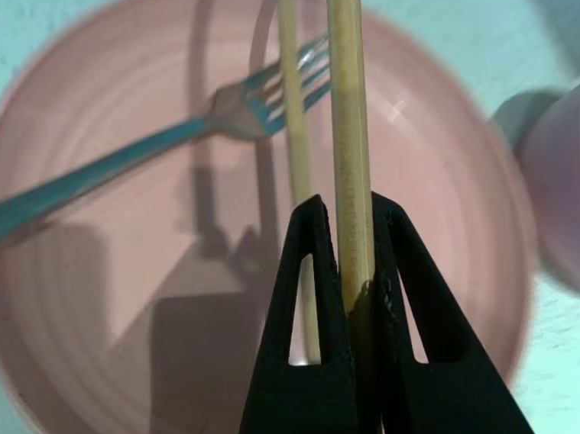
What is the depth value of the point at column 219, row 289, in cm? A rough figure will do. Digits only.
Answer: 20
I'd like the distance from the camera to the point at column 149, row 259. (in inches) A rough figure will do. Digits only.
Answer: 8
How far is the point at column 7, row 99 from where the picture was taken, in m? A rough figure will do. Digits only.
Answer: 0.17
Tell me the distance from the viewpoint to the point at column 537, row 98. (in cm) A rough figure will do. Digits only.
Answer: 28
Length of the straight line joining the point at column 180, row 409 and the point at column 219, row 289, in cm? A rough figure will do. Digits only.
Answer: 5
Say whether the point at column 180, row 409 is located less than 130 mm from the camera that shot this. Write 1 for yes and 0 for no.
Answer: 0
